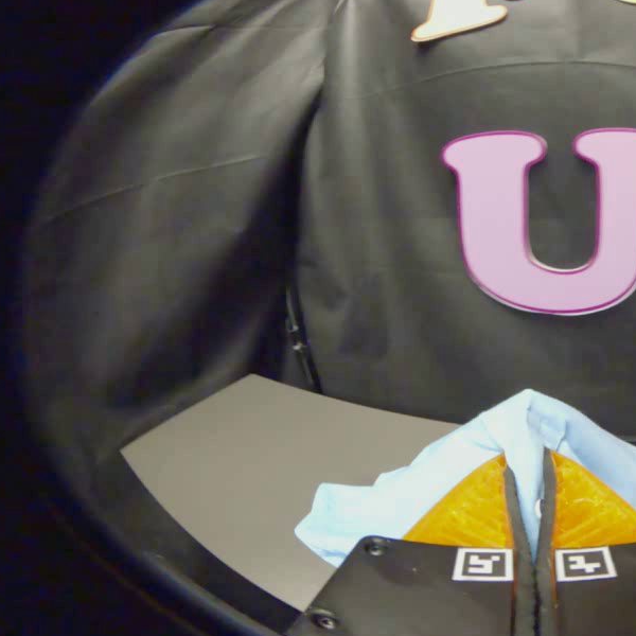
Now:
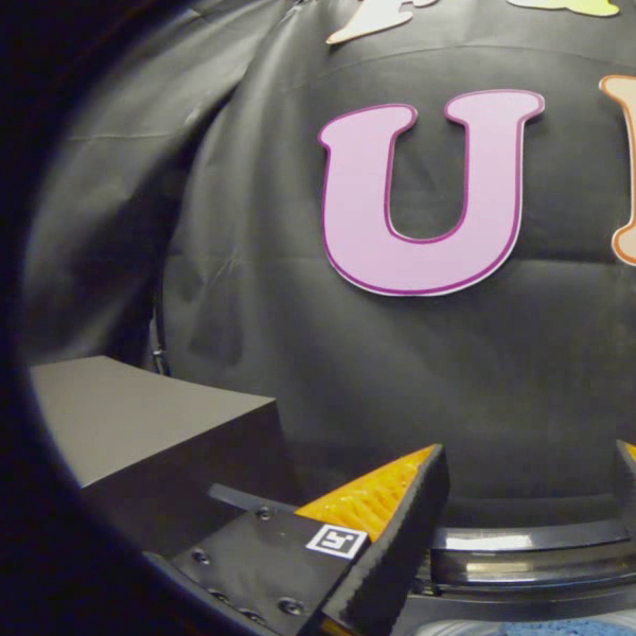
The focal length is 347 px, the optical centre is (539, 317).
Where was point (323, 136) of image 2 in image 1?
[447, 156]
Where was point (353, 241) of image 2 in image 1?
[493, 263]
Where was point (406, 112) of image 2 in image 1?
[535, 143]
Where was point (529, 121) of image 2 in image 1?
out of view
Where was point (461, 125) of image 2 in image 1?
[592, 165]
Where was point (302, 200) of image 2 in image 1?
[434, 218]
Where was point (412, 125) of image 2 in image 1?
[543, 158]
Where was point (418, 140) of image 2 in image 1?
[548, 173]
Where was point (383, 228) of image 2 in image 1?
[522, 255]
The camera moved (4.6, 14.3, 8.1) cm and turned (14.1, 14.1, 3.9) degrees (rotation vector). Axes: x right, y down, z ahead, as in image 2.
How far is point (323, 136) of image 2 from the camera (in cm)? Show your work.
Match in image 1: (447, 156)
Lens distortion: too large to triangulate
Estimated depth ≈ 33.1 cm
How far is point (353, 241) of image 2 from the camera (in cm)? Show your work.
Match in image 1: (493, 263)
Lens distortion: too large to triangulate
Estimated depth ≈ 35.7 cm
